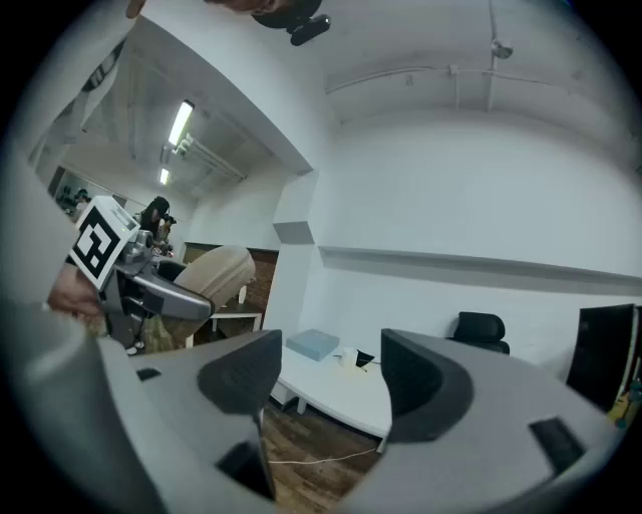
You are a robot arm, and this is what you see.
<question>The white table at 342,388 or pixel 374,271: which one is farther away from the camera?</question>
<answer>pixel 374,271</answer>
<question>Guess how far pixel 190,329 is from the lens. Answer in centimeters. Digits only.</question>
<answer>13.3</answer>
<question>Let me check the distance from pixel 374,271 to the white table at 342,388. Answer in centimeters. Digits only.</question>
<answer>79.1</answer>
<question>Is pixel 377,215 more remote from the camera than pixel 230,305? True or false?</question>
<answer>False.</answer>
